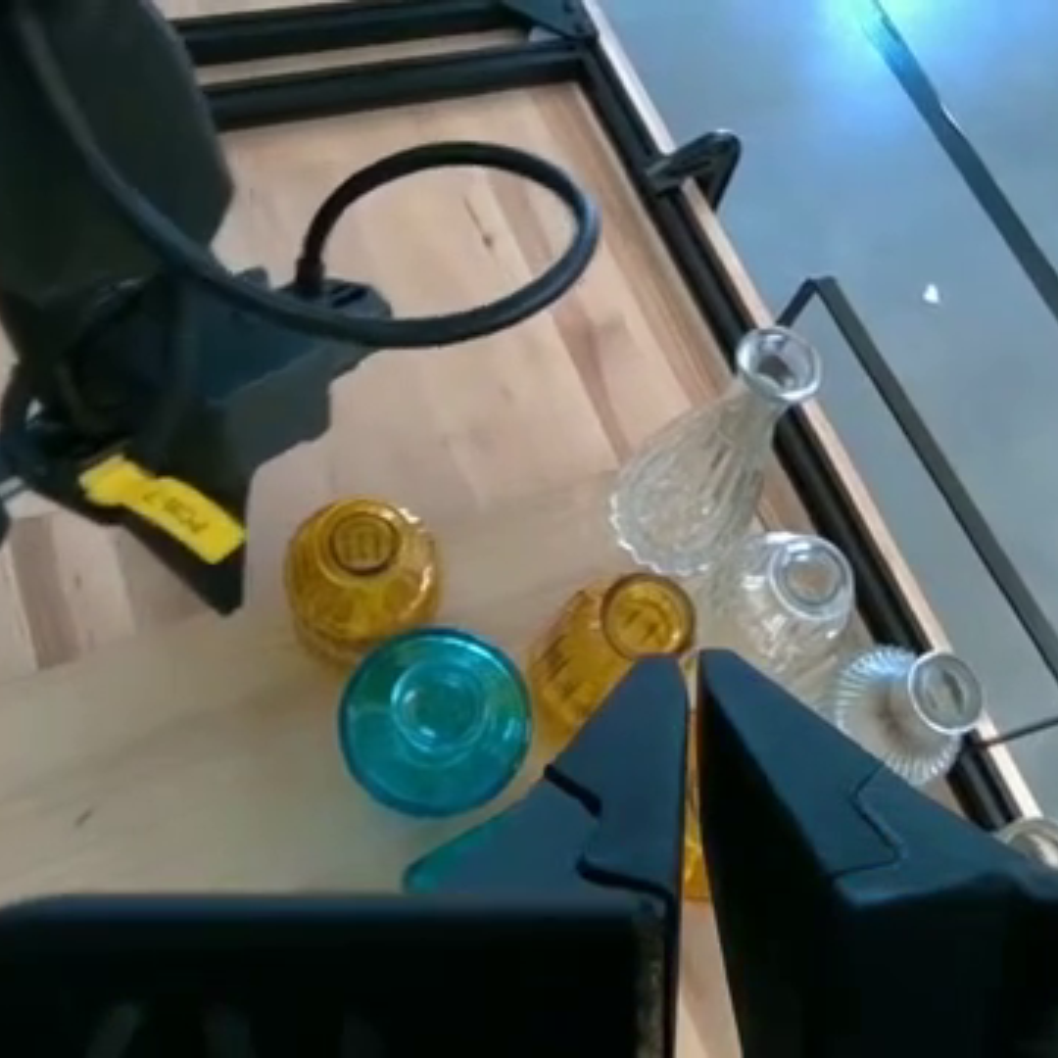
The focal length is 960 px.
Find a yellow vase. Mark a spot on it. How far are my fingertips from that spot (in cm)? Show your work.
Where the fingertips would meet: at (692, 692), depth ~ 10.9 cm
Yellow vase: at (360, 556), depth ~ 35.4 cm
Forward = object depth - fingertip depth = 35.4 - 10.9 = 24.5 cm
Right of the fingertips ~ -10.0 cm
Down from the fingertips ~ -0.8 cm
Straight-line distance = sqrt(forward**2 + right**2 + down**2) = sqrt(24.5**2 + (-10.0)**2 + (-0.8)**2) = 26.5 cm
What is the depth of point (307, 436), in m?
0.292
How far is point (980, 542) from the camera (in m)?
0.367
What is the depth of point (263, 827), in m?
0.391
